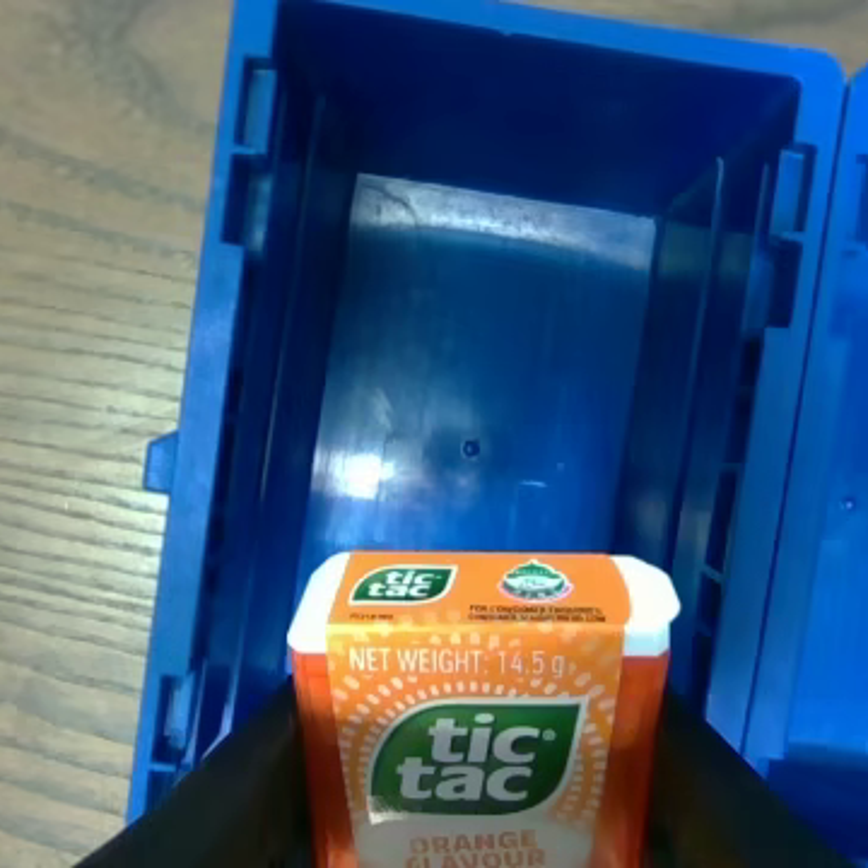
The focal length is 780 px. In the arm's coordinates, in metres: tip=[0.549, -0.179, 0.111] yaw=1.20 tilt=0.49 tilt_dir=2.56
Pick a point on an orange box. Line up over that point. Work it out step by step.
Orange box: pixel (485, 710)
Where the gripper would land: (465, 725)
Error right in the picture ≈ 0.000 m
Error up in the picture ≈ 0.011 m
Picture right, in the arm's axes = (cos(yaw), sin(yaw)) = (cos(1.20), sin(1.20)) = (0.362, 0.932)
Picture up, in the arm's axes = (-sin(yaw), cos(yaw)) = (-0.932, 0.362)
Move = error right × picture right + error up × picture up = 0.000 × (0.362, 0.932) + 0.011 × (-0.932, 0.362) = (-0.010, 0.004) m
Target = tip + move = (0.549, -0.179) + (-0.010, 0.004) = (0.539, -0.175) m
Length of the move = √((-0.010)² + 0.004²) = 0.011 m
Lined up before moving (within 0.02 m)? 0.011 < 0.02, so yes
